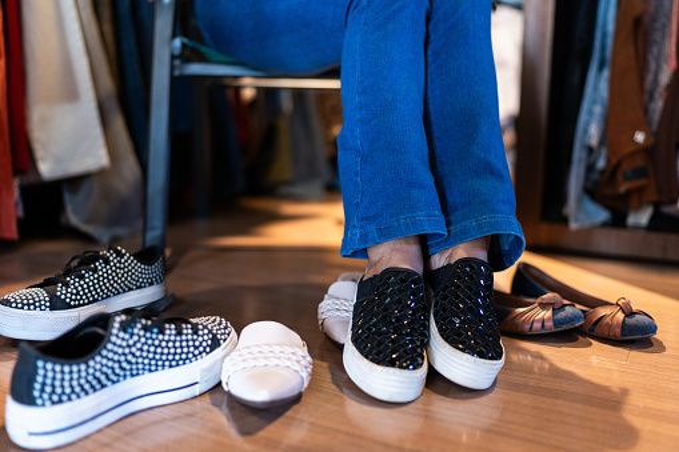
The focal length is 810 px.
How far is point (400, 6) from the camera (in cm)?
104.1
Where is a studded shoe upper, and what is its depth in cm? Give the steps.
Position in the image: (112, 354)
Opposite edges: (14, 380), (227, 322)
Size in pixels = √((227 - 14)² + (380 - 322)²) = 221 px
Real size ≈ 23.9 cm
Depth = focal length · real size / size in pixels = 810 · 23.9 / 221 = 87.6 cm
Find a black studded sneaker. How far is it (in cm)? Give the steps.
Position in the image: (388, 336)
Opposite edges: (386, 400), (392, 268)
Size in pixels = √((392 - 386)² + (400 - 268)²) = 132 px
Real size ≈ 15.3 cm
Depth = focal length · real size / size in pixels = 810 · 15.3 / 132 = 93.9 cm
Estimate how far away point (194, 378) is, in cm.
92.6
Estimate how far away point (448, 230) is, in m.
1.041
